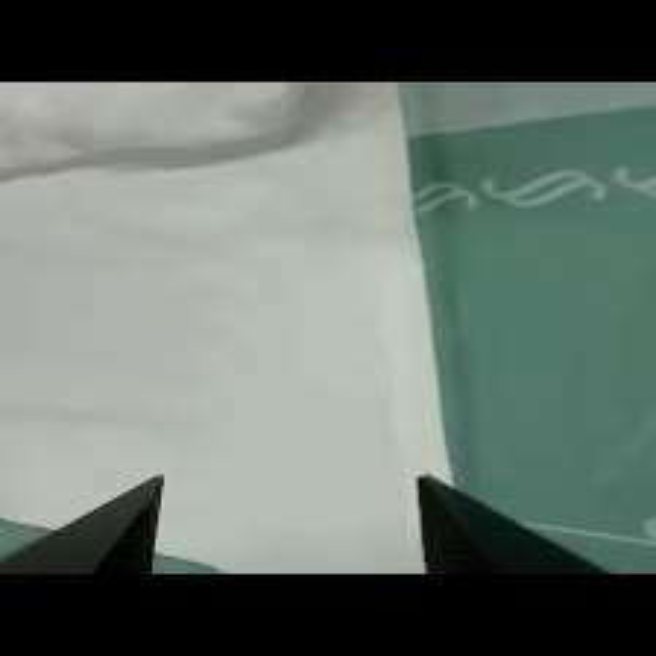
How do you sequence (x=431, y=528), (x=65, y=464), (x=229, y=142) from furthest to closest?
(x=65, y=464), (x=229, y=142), (x=431, y=528)

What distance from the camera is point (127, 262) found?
11.79 inches

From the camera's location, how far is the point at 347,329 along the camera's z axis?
0.853ft

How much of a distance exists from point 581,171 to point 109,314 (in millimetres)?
210

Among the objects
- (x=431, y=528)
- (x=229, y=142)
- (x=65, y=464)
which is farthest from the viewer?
(x=65, y=464)

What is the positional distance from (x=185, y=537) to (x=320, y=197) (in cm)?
20.0

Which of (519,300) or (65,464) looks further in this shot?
(65,464)

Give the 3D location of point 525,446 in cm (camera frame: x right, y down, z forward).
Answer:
(8.7, 3.0, 24.3)

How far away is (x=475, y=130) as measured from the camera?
210 millimetres

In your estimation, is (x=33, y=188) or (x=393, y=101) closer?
(x=393, y=101)

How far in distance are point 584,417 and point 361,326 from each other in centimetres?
8.4

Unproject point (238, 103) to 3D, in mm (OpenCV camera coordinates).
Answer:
(-17, -95, 244)

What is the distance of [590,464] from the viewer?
23.4 cm

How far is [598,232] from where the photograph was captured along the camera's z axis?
20.5 centimetres

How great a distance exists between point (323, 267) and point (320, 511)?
114mm

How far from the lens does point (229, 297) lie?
0.280 m

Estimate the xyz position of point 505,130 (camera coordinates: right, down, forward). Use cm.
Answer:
(6.7, -7.2, 20.6)

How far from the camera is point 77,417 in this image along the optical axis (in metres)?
0.358

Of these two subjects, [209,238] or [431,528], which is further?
[209,238]

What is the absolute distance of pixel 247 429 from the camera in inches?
11.99

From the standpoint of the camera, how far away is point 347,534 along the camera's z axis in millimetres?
301

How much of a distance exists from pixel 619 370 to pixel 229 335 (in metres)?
0.150

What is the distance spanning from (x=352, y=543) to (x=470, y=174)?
0.551 feet
